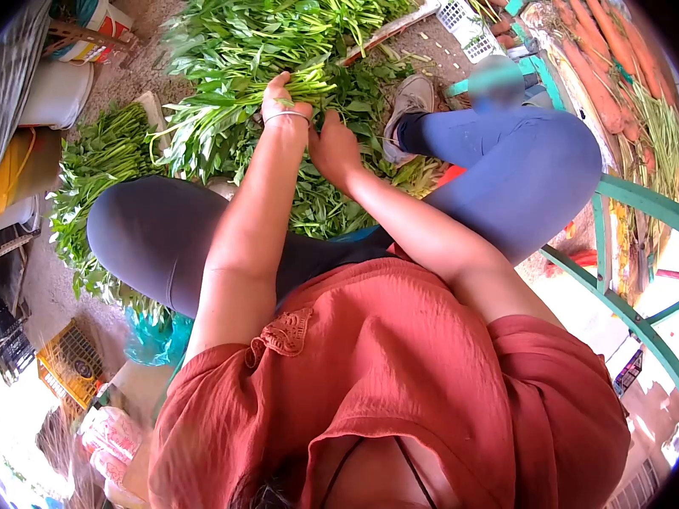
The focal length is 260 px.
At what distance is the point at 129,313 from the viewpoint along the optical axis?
645 mm

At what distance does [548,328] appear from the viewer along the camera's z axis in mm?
133

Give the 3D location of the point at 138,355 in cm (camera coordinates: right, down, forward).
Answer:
(-64.0, 31.8, 60.5)

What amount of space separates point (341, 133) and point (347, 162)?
47 mm

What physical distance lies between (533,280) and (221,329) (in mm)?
989

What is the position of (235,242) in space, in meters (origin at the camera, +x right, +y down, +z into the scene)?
(-0.109, -0.013, 0.259)

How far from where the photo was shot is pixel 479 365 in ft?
0.433

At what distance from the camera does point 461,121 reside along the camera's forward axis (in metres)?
0.342

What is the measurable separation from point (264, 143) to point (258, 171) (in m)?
0.041

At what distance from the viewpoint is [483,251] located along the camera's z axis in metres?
0.242

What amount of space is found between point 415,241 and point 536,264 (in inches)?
29.67

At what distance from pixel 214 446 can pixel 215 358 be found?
3.02 inches

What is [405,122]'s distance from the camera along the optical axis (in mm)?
471

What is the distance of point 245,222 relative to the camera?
0.860 ft

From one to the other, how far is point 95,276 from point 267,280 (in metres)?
0.655

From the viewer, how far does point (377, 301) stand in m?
0.226

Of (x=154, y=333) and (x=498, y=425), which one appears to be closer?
(x=498, y=425)

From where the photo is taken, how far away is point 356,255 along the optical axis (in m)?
0.329

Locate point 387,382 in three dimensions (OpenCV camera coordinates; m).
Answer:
(0.030, 0.077, 0.143)
